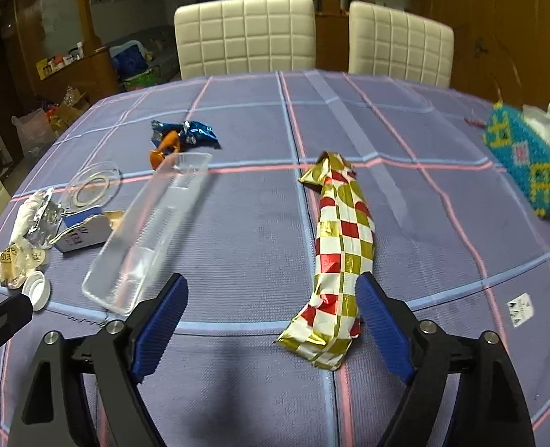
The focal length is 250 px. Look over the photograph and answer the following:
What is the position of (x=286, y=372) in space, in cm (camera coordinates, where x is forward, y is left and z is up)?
(13.1, -0.7, -9.1)

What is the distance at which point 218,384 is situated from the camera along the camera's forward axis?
126 millimetres

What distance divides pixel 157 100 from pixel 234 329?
0.463 meters

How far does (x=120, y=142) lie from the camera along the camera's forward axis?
12.32 inches

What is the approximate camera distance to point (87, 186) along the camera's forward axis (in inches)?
9.81

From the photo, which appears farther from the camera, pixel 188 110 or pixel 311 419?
pixel 188 110

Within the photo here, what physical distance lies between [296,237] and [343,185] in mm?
54

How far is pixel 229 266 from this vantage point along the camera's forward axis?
18.1 cm

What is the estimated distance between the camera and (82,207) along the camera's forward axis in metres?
0.224

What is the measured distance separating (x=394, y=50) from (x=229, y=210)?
0.718 meters

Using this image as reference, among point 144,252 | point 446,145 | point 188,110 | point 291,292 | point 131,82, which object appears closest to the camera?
point 291,292

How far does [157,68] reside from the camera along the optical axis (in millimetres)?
2241

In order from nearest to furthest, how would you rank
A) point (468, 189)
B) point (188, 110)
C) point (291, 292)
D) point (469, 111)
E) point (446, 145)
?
1. point (291, 292)
2. point (468, 189)
3. point (446, 145)
4. point (188, 110)
5. point (469, 111)

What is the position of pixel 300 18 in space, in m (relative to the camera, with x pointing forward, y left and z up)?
(0.499, -0.073, 0.553)

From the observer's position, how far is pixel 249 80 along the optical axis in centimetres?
44.8

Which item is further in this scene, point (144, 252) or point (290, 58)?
point (290, 58)

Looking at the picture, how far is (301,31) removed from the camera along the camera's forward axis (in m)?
0.525

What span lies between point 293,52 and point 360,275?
680 mm

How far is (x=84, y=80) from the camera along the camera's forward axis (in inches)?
57.24

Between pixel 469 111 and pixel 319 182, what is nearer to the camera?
pixel 319 182

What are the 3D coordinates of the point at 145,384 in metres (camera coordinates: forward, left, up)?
(0.121, 0.084, -0.107)

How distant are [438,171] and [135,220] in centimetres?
34.2

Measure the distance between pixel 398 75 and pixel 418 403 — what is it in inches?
32.29
